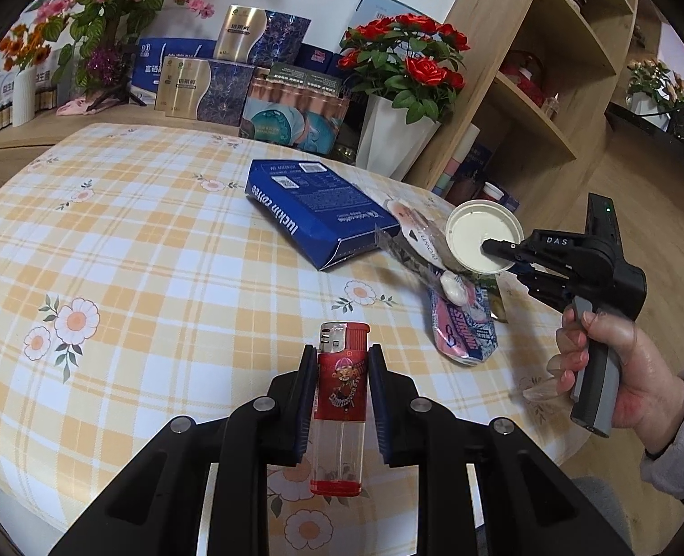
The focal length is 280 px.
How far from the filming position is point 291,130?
487 mm

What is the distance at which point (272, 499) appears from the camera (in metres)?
0.108

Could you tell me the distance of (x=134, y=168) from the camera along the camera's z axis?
26.7 centimetres

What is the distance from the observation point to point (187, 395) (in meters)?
0.132

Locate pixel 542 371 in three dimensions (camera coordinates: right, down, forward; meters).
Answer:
(0.266, 0.123, 0.284)

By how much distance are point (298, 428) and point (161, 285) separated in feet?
0.550

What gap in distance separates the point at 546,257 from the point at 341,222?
0.661ft

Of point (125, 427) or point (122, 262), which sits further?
point (122, 262)

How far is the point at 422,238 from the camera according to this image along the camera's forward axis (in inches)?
12.35

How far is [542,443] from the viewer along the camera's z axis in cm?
19.3

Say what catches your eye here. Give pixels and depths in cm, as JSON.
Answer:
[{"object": "red lighter", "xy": [340, 395], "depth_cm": 10.2}, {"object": "blue coffee box", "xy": [315, 210], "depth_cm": 25.6}, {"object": "wooden shelf", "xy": [532, 115], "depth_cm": 51.1}, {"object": "checked tablecloth", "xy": [139, 250], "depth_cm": 18.8}, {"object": "cream paper cup", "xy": [480, 235], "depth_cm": 28.6}]

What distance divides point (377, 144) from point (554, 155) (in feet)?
2.007

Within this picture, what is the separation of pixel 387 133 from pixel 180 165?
0.419 meters

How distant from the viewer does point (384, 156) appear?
574 mm

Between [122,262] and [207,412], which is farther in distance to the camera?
[122,262]

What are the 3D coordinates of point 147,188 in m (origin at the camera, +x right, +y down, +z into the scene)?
(-0.222, -0.102, 0.248)

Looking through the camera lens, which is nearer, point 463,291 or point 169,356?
point 169,356

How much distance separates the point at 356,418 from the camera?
0.100 meters
